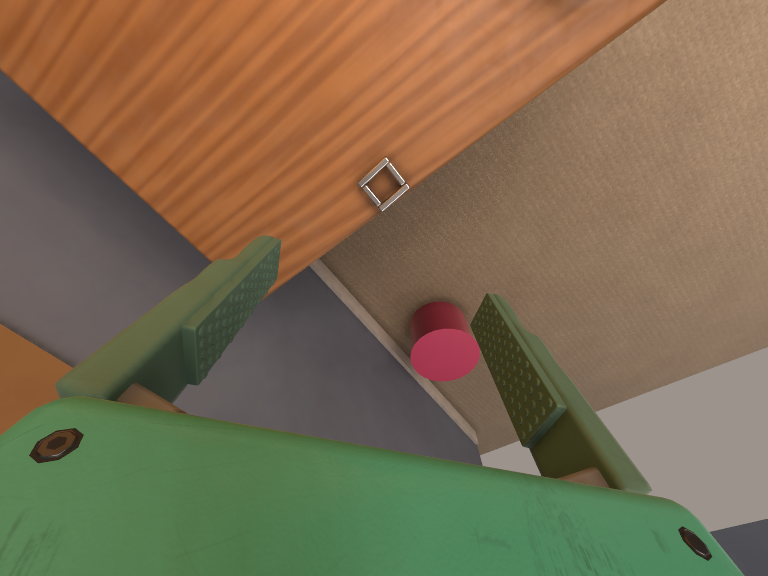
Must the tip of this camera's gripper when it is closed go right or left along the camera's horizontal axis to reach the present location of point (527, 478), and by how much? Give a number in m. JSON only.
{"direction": "right", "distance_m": 0.025}

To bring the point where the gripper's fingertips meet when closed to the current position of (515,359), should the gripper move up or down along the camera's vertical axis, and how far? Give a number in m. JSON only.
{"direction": "down", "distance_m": 0.029}

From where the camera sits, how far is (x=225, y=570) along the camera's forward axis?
0.098ft

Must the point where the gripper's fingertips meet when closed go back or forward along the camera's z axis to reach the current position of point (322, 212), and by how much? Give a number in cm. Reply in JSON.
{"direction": "forward", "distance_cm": 29.3}

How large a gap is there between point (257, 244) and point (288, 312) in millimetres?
929

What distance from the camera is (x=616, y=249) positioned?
133.5 centimetres

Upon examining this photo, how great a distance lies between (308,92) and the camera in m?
0.366

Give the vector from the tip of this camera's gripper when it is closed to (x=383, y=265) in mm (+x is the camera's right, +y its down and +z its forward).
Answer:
(-2, -109, 1250)

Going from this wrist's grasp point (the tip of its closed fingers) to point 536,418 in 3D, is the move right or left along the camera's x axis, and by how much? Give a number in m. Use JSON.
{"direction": "right", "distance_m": 0.050}

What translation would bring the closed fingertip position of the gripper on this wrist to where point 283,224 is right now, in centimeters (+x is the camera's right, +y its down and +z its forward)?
(-15.7, -9.9, 30.3)

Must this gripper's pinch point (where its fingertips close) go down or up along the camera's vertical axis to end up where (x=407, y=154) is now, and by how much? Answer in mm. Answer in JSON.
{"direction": "up", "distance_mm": 185}

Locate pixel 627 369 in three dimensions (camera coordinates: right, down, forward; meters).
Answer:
(1.433, 0.480, 1.685)

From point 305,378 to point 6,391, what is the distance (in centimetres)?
59.2

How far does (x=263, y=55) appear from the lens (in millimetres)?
349

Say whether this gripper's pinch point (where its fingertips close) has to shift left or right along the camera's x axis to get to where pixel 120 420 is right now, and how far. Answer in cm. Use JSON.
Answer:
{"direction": "left", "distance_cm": 3.6}

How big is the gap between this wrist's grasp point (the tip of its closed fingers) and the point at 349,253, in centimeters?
124.5

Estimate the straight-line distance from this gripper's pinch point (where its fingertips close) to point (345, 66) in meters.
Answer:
0.344

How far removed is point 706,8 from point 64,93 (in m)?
1.708

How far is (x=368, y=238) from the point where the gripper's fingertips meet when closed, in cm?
121.0

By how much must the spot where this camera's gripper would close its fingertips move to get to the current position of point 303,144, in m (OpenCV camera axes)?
(-0.111, -0.197, 0.248)
